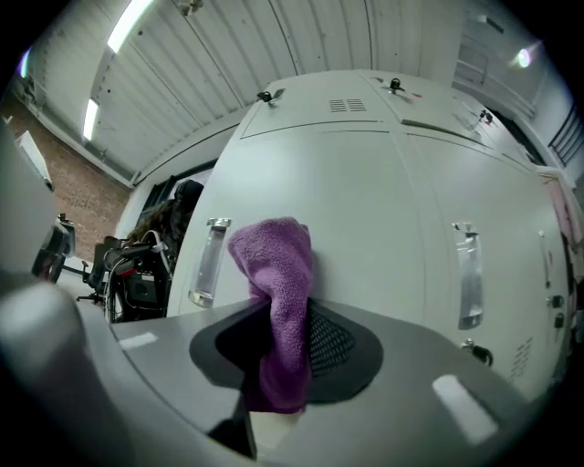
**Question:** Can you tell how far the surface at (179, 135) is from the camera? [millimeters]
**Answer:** 1620 mm

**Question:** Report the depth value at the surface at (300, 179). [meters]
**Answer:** 0.158 m

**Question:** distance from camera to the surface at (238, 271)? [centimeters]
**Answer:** 13.5 cm

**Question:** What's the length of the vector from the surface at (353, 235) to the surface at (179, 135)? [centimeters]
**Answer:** 285.4 cm

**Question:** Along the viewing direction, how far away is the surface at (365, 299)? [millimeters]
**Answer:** 98 mm

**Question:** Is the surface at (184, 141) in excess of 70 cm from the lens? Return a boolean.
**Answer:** true

